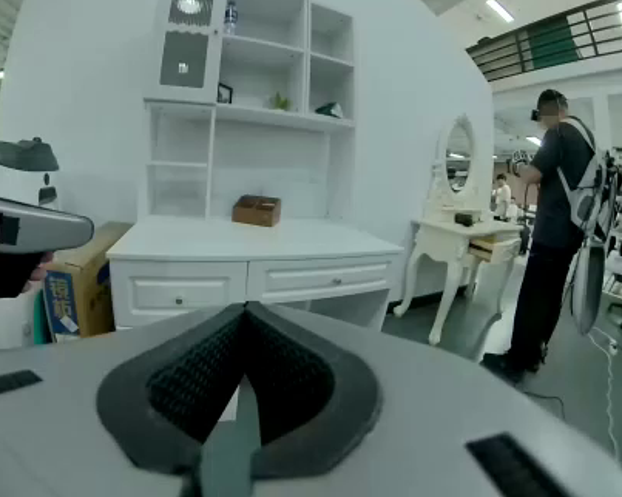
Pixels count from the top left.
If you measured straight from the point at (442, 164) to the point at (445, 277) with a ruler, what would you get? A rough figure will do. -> Around 1.0 metres, point to point.
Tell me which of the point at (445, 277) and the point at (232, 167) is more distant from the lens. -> That would be the point at (445, 277).
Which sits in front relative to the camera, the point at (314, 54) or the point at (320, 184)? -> The point at (314, 54), it seems.
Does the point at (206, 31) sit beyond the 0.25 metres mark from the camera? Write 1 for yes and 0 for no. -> 1
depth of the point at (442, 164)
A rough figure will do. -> Somewhere near 1.7 metres.
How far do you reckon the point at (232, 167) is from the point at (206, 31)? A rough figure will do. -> About 0.7 metres, straight-line.
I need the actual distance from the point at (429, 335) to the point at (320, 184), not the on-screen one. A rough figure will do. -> ~1.3 metres
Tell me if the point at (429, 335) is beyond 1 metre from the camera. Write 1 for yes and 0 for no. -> 1
